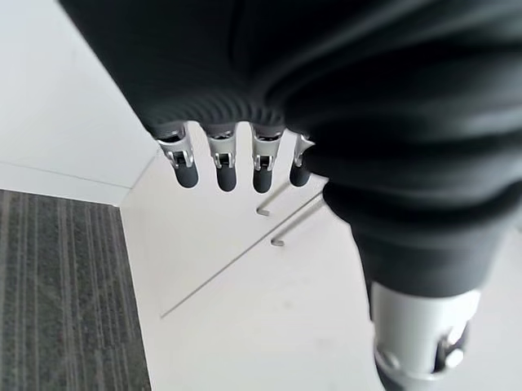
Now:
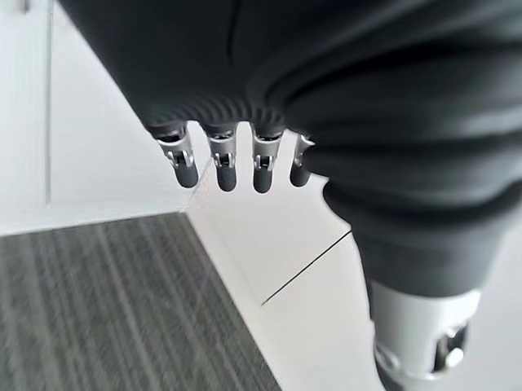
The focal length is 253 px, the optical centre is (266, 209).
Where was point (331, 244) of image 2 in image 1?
[241, 258]
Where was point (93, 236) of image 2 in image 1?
out of view
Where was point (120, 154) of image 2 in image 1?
[50, 124]
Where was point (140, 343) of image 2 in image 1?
[1, 328]
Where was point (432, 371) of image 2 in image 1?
on the gripper
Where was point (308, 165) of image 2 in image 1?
on the gripper
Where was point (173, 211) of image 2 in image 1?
[105, 203]
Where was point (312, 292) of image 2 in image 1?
[216, 309]
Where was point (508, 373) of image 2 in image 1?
out of view
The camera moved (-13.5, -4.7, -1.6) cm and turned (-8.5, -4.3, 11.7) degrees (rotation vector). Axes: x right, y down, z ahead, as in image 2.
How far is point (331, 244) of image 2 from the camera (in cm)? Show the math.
In image 1: (241, 258)
Lens distortion: small
Corrected for the turn = (241, 258) rotated by (8.5, 4.3, -11.7) degrees = (267, 222)
Shift in x = 267 - 331 = -64 px
Pixels from centre = 267 - 266 = 1 px
Depth = (focal length * move right - pixels from centre * move ahead) / shift = (253 * (-13.5) - 1 * (-1.6)) / (-64) = (-3415.5 - (-1.6)) / (-64) = -3413.9 / (-64) = 53.3 cm
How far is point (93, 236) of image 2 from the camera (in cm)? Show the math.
In image 1: out of view, so can't triangulate
Estimated depth ~ 62.9 cm
